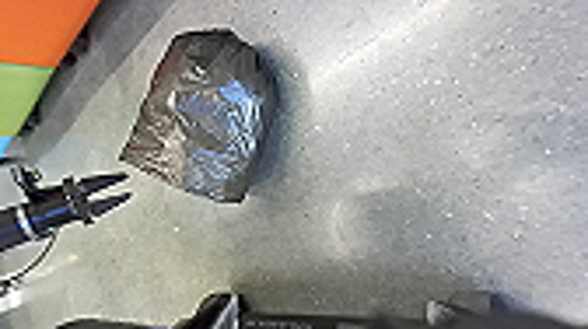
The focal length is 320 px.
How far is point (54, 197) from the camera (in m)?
0.552
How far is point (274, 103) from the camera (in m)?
0.661
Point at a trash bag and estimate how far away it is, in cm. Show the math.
Location: (208, 106)
Endpoints: (179, 184), (237, 41)
Size in pixels = √((237 − 179)² + (184 − 41)²) = 154 px
Actual size ≈ 29.1 cm
Distance from the camera = focal length × actual size / size in pixels = 320 × 29.1 / 154 = 60.5 cm
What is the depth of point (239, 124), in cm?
60.6
